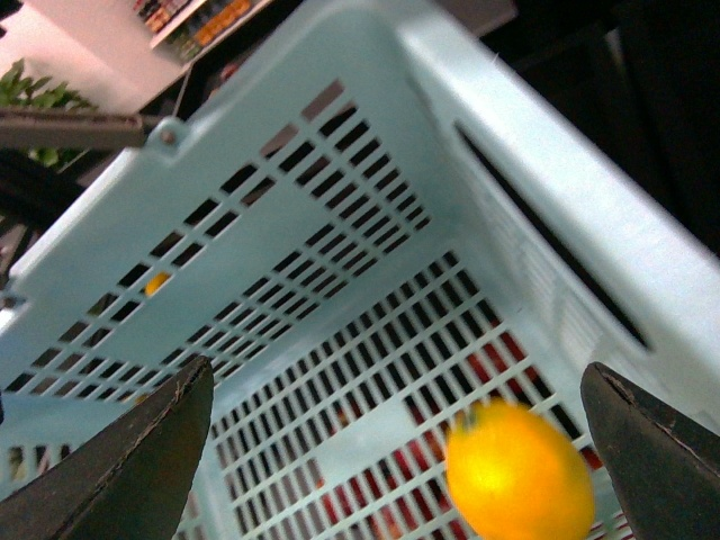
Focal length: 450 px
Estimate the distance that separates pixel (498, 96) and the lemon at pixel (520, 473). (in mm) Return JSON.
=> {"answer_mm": 183}
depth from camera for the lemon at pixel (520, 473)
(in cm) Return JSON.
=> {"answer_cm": 22.7}
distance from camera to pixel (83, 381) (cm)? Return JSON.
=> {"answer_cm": 30.0}
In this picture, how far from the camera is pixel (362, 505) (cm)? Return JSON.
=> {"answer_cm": 31.8}
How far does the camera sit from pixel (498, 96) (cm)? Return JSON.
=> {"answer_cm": 14.5}
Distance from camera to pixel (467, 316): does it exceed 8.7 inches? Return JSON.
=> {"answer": true}
